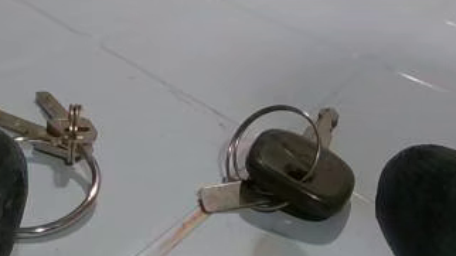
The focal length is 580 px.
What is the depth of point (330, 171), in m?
0.18
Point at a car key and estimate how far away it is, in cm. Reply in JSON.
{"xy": [281, 156], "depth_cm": 17.7}
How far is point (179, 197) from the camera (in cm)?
17.6
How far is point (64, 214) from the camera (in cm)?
16.4
